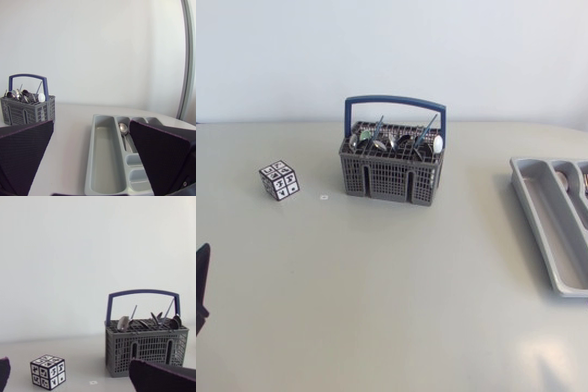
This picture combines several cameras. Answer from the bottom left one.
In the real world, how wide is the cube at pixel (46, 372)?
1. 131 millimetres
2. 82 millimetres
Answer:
2
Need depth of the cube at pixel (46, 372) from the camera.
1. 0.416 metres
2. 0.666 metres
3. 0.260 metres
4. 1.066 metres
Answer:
1
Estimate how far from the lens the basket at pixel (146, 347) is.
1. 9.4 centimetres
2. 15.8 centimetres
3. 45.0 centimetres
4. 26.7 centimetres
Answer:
3
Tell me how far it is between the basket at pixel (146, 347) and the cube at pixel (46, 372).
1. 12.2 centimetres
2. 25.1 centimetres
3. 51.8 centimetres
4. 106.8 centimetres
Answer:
2
